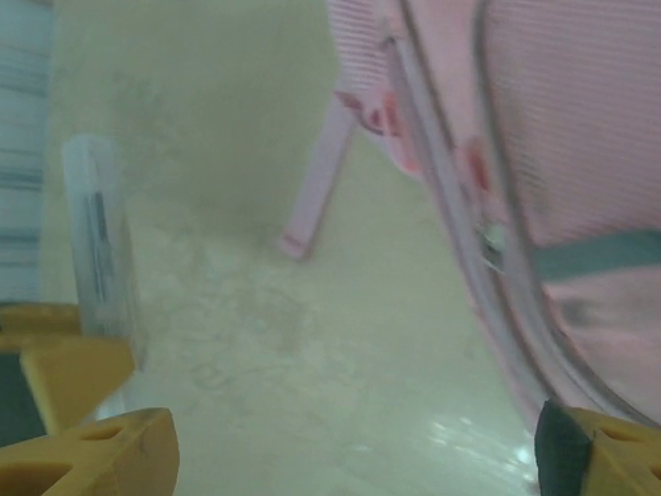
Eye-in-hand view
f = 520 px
Prompt: Say how much deeper the point at (x=147, y=113) sits than the point at (x=300, y=292).
Response: About 12.4 cm.

Prompt: What's the z-distance of the bag at (x=637, y=115) from the camera?
Response: About 11.5 cm.

Prompt: Which is further off, the point at (x=62, y=299) or the point at (x=484, y=363)?
Response: The point at (x=62, y=299).

Prompt: What's the z-distance of the point at (x=160, y=345) from the camera?
Response: About 44.2 cm.

Prompt: Is the point at (x=296, y=99) out past 80 cm from the camera?
Response: No.

